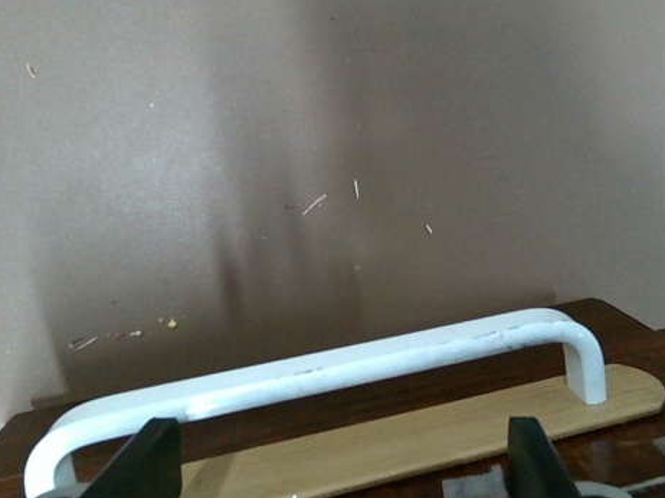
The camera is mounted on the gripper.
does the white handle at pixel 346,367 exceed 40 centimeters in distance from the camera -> Nope.
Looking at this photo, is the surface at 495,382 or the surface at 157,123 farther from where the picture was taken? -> The surface at 157,123 is deeper.
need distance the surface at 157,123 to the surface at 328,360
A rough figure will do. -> It comes to 17 centimeters.
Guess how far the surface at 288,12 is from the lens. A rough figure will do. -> About 28 centimeters.
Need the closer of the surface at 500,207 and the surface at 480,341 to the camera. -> Closer: the surface at 480,341
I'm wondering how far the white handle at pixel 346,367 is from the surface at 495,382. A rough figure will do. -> Straight line: 9 centimeters.
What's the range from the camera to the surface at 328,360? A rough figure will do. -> About 18 centimeters from the camera.
